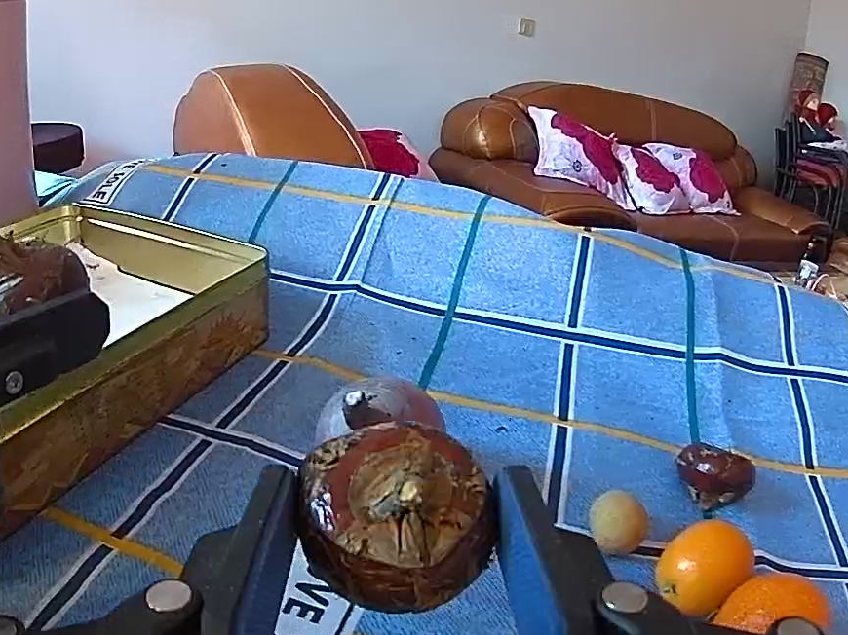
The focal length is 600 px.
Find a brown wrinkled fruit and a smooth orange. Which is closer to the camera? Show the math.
Brown wrinkled fruit: at (397, 520), depth: about 10.2 cm
Smooth orange: at (776, 595), depth: about 15.1 cm
Compare the depths: 10.2 < 15.1
Closer: brown wrinkled fruit
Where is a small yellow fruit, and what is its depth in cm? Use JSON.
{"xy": [619, 520], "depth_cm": 21.4}
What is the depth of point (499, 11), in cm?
249.1
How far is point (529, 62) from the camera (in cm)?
265.5
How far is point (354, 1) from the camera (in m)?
2.268
